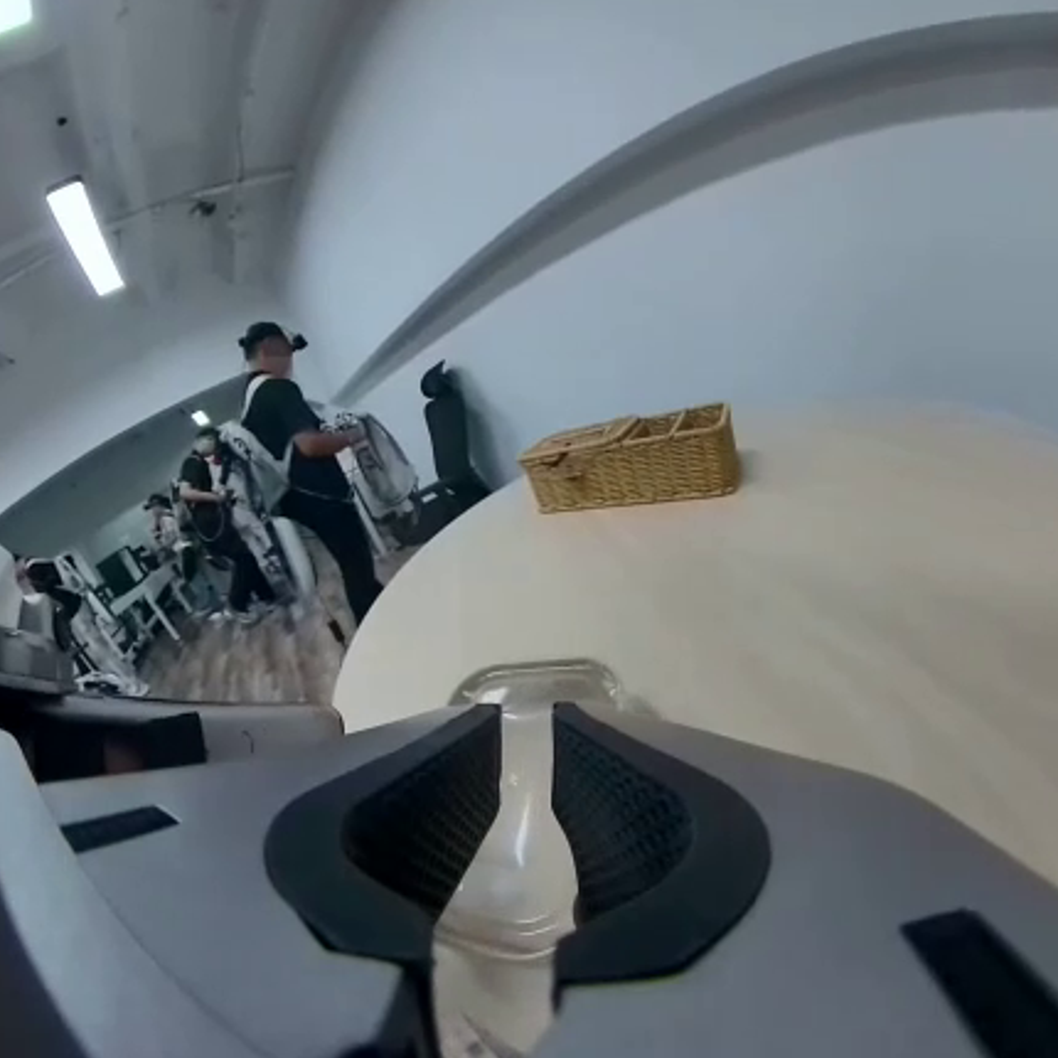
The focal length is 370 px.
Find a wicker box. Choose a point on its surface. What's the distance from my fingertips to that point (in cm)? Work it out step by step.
Where the fingertips would meet: at (512, 691), depth ≈ 10.7 cm
Wicker box: at (665, 458), depth ≈ 44.9 cm
Ahead = object depth − fingertip depth = 44.9 − 10.7 = 34.2 cm
Right of the fingertips ≈ 17.0 cm
Down from the fingertips ≈ -12.6 cm
Total distance = √(ahead² + right² + down²) = √(34.2² + 17.0² + (-12.6)²) = 40.2 cm
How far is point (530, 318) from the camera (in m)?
1.403
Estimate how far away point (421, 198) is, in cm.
123.4
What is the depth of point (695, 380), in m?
1.111
